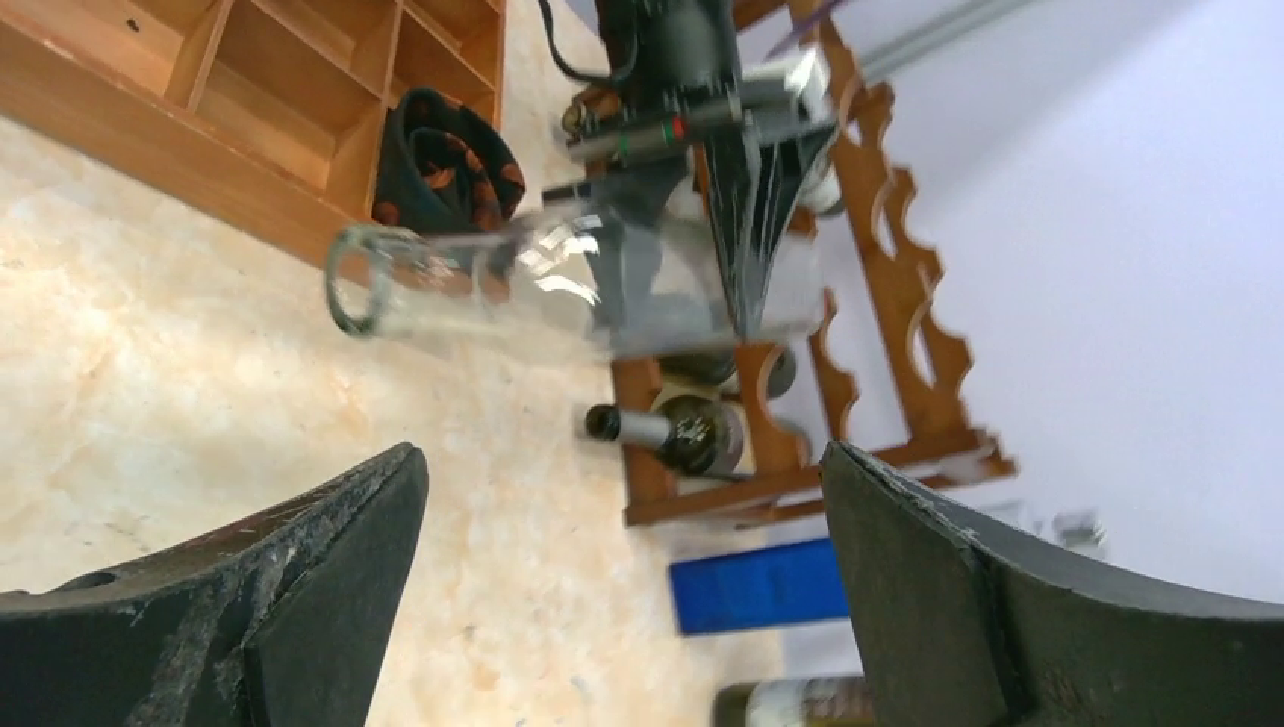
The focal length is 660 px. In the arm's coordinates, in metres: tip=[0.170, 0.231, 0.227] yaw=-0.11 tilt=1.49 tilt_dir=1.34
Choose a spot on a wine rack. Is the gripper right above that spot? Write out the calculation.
Wine rack: pixel (903, 271)
Spot straight below the gripper: (152, 585)
Gap right in the image ≈ 0.272 m
Gap up in the image ≈ 0.231 m
Image right, in the arm's axes = (cos(yaw), sin(yaw)) = (cos(-0.11), sin(-0.11)) = (0.994, -0.110)
Image up, in the arm's axes = (-sin(yaw), cos(yaw)) = (0.110, 0.994)
Move = gap right × image right + gap up × image up = 0.272 × (0.994, -0.110) + 0.231 × (0.110, 0.994) = (0.296, 0.200) m
Target = tip + move = (0.170, 0.231) + (0.296, 0.200) = (0.466, 0.431) m
Distance to move = √(0.296² + 0.200²) = 0.357 m
Lined up (within 0.02 m)? 0.357 ≥ 0.02, so no
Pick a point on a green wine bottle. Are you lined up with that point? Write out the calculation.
Green wine bottle: pixel (692, 430)
Spot straight below the gripper: (152, 585)
Gap right in the image ≈ 0.320 m
Gap up in the image ≈ 0.183 m
Image right, in the arm's axes = (cos(yaw), sin(yaw)) = (cos(-0.11), sin(-0.11)) = (0.994, -0.110)
Image up, in the arm's axes = (-sin(yaw), cos(yaw)) = (0.110, 0.994)
Move = gap right × image right + gap up × image up = 0.320 × (0.994, -0.110) + 0.183 × (0.110, 0.994) = (0.338, 0.147) m
Target = tip + move = (0.170, 0.231) + (0.338, 0.147) = (0.508, 0.378) m
Distance to move = √(0.338² + 0.147²) = 0.369 m
Lined up (within 0.02 m)? 0.369 ≥ 0.02, so no
